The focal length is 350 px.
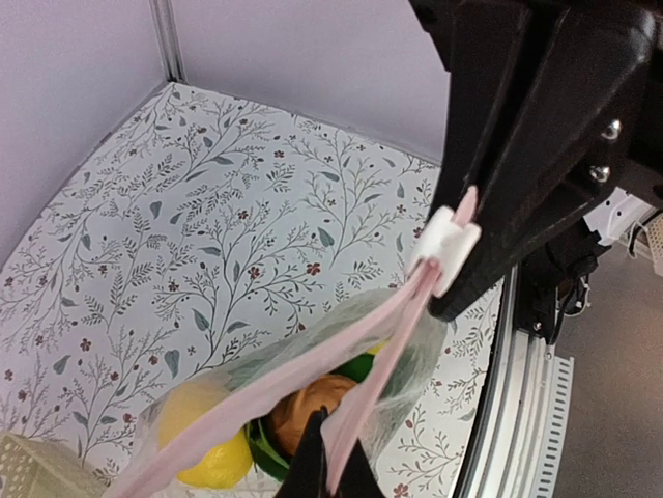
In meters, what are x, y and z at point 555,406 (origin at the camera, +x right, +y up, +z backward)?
(0.305, -0.217, -0.372)

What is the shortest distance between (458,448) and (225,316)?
318mm

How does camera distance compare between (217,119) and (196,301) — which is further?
(217,119)

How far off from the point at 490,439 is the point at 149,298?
1.494ft

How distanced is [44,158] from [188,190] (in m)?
0.271

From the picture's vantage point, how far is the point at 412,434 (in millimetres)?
352

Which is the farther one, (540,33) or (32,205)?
(32,205)

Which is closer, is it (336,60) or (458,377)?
(458,377)

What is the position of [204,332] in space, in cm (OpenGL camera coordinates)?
(-14.6, -10.4, -39.2)

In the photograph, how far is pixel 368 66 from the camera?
531mm

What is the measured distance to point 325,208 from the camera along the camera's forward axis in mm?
500

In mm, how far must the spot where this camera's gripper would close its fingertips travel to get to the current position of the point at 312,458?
26

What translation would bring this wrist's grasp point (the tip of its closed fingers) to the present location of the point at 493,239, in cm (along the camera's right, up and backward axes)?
(3.5, 5.3, 2.5)

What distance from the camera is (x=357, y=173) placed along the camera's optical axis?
540mm

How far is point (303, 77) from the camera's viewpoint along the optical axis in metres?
0.594

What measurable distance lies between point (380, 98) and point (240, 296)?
403mm

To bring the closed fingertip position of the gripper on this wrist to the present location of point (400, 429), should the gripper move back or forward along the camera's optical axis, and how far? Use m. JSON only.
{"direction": "forward", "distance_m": 0.260}

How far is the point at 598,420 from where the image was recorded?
0.360m

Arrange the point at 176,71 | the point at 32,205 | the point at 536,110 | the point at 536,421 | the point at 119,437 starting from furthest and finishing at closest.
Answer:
the point at 176,71 → the point at 32,205 → the point at 536,421 → the point at 119,437 → the point at 536,110

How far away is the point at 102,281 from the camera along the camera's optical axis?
16.03 inches

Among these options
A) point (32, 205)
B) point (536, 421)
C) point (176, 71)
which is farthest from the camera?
point (176, 71)

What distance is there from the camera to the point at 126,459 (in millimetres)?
302

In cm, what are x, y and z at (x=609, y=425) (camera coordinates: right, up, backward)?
(41.2, -26.5, -35.5)

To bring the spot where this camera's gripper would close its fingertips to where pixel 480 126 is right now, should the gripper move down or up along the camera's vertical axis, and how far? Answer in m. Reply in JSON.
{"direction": "up", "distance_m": 0.078}

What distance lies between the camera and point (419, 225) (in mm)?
499

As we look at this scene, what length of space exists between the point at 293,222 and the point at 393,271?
0.150 metres

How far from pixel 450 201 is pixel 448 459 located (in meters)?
0.382
